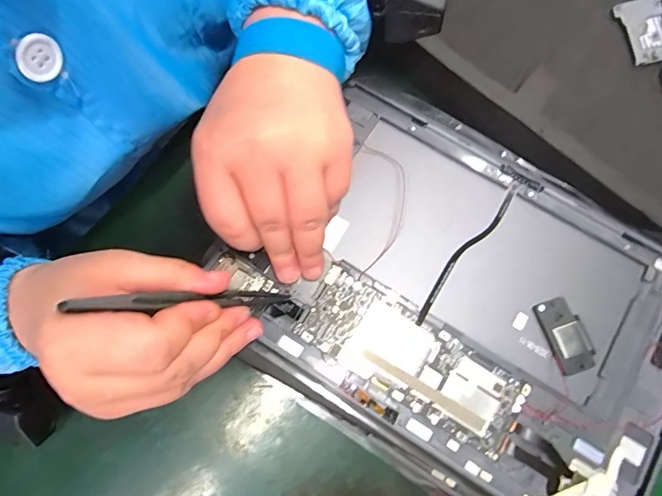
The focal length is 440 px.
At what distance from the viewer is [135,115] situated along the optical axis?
22.5 cm

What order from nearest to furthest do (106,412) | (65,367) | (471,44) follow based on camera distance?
(65,367)
(106,412)
(471,44)

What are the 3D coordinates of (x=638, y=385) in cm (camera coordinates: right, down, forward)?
(16.3, 7.4, 24.8)

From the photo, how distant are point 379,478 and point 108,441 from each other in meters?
0.170

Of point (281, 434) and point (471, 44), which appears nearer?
point (281, 434)

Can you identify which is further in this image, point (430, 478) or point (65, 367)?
point (430, 478)

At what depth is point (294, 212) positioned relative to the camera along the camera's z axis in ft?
0.693

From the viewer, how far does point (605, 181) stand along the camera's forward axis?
289mm

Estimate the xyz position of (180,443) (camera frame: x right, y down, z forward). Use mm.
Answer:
(-96, 124, 273)

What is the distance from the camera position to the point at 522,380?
245 millimetres

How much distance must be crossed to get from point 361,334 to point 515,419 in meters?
0.091

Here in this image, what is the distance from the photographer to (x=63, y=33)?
0.600 ft

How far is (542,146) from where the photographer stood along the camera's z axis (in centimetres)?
29.5

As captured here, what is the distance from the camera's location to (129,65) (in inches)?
8.10

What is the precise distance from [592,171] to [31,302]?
1.067 feet

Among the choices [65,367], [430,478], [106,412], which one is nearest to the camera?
[65,367]

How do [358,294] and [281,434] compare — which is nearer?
[358,294]

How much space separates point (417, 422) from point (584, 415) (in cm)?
8.8

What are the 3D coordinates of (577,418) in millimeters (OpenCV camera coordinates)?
(129, 90, 241)

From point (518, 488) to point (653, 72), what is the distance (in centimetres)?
30.5

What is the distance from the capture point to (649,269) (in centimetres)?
26.7

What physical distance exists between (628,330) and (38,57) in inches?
12.89

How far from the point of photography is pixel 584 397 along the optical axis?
24.6 cm
